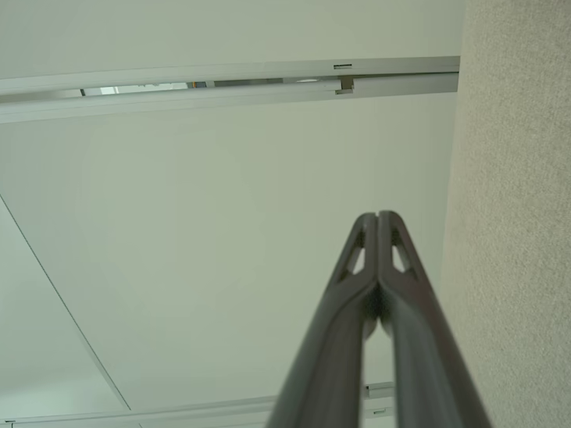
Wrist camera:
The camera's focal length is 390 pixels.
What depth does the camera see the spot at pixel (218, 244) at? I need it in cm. Its depth is about 95.6 cm.
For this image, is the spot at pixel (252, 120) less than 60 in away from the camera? yep
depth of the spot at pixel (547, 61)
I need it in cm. Looks like 19.9 cm.
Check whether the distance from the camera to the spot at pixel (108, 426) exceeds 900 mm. yep
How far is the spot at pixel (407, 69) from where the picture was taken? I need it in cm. 71.2 cm from the camera.
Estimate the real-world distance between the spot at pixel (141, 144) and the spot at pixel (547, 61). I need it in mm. About 767 mm, straight-line.
